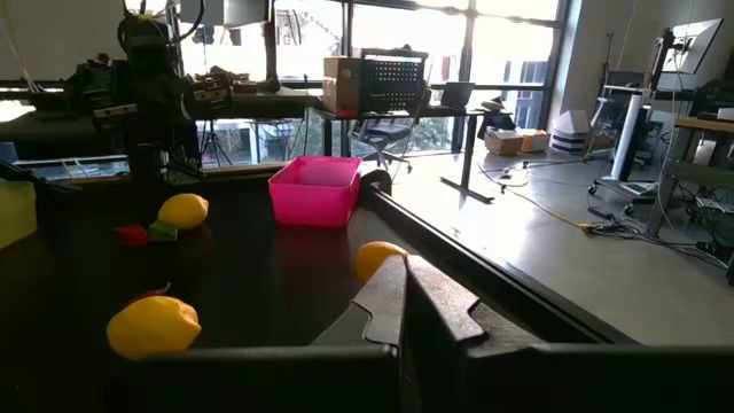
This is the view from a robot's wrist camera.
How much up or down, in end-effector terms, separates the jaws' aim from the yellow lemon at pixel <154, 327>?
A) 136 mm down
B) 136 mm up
A

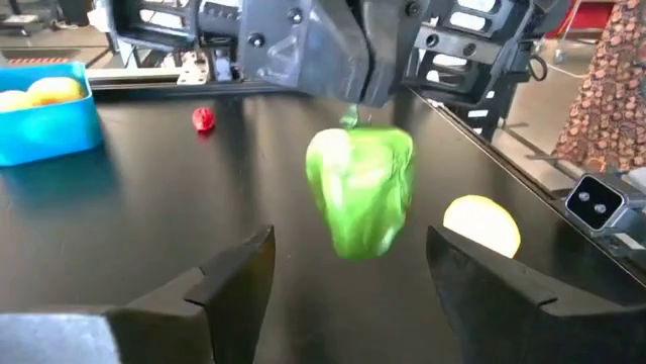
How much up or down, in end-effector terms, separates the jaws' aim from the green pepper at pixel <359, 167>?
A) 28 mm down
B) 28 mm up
B

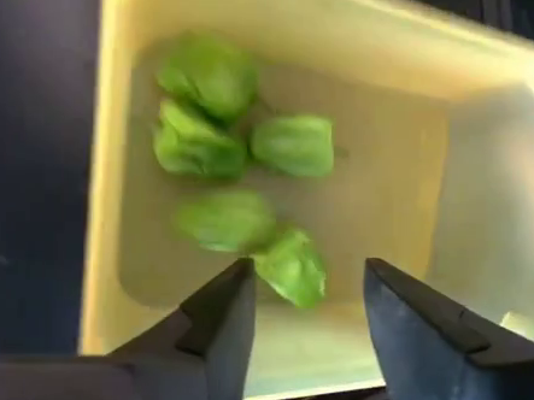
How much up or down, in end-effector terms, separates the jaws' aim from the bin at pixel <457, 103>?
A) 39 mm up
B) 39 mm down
A

